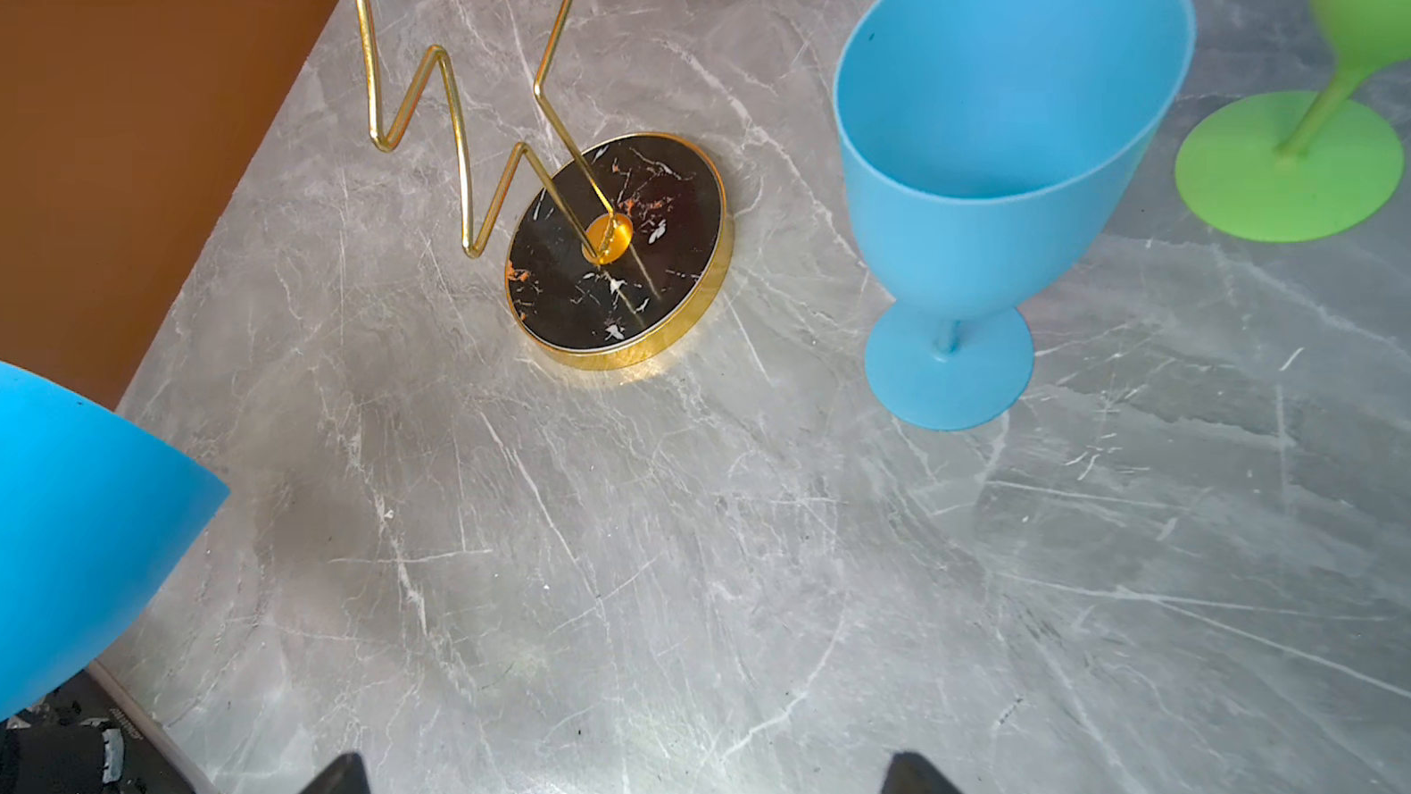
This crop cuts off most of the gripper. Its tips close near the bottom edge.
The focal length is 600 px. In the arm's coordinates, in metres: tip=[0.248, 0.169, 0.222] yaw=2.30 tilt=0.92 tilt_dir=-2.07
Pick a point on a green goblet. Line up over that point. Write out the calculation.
Green goblet: at (1291, 161)
Spot straight below the gripper: (803, 725)
Offset right in the image ≈ 0.234 m
Offset up in the image ≈ 0.216 m
Image right, in the arm's axes = (cos(yaw), sin(yaw)) = (cos(2.30), sin(2.30)) = (-0.666, 0.746)
Image up, in the arm's axes = (-sin(yaw), cos(yaw)) = (-0.746, -0.666)
Move = offset right × image right + offset up × image up = 0.234 × (-0.666, 0.746) + 0.216 × (-0.746, -0.666) = (-0.317, 0.031) m
Goal = tip + move = (0.248, 0.169) + (-0.317, 0.031) = (-0.069, 0.200) m
Distance to move = √((-0.317)² + 0.031²) = 0.319 m
Lined up already (within 0.02 m)? 0.319 ≥ 0.02, so no
